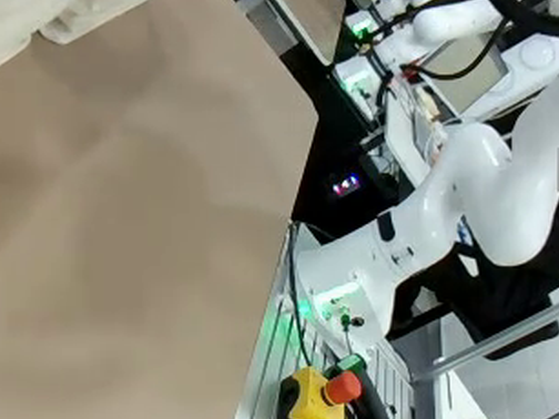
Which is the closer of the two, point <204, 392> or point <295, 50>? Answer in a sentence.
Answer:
Point <204, 392> is closer to the camera.
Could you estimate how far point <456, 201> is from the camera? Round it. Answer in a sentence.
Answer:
That's 99 centimeters.
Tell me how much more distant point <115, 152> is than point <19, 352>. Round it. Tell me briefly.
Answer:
By about 20 centimeters.
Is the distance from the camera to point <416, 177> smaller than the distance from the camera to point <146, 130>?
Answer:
no
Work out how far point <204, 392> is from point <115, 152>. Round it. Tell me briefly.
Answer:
Somewhere around 22 centimeters.
